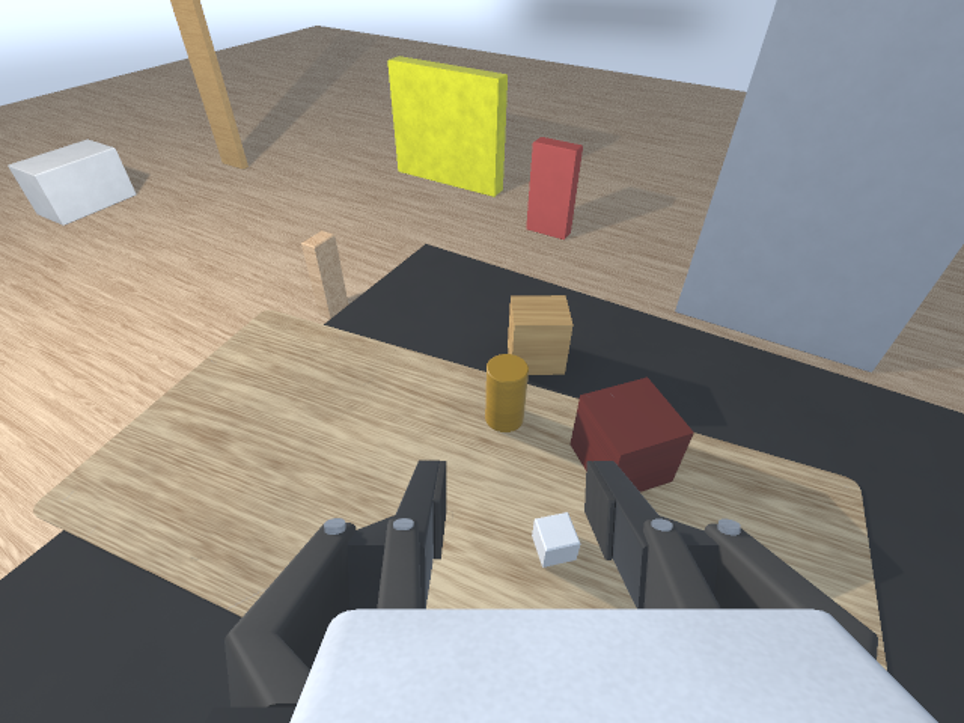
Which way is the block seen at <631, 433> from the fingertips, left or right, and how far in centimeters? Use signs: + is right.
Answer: +7.8
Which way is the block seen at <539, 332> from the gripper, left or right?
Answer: right
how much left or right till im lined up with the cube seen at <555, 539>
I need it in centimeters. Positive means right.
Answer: +3.0
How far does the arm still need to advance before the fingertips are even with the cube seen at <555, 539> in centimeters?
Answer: 10.9
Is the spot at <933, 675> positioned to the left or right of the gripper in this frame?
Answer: right
